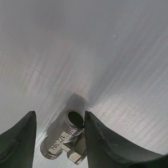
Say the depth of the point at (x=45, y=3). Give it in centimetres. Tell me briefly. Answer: Close to 11.8 cm.
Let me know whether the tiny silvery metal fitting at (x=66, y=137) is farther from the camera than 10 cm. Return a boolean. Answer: True
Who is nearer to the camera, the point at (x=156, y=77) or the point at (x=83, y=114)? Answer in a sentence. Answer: The closer one is the point at (x=156, y=77).
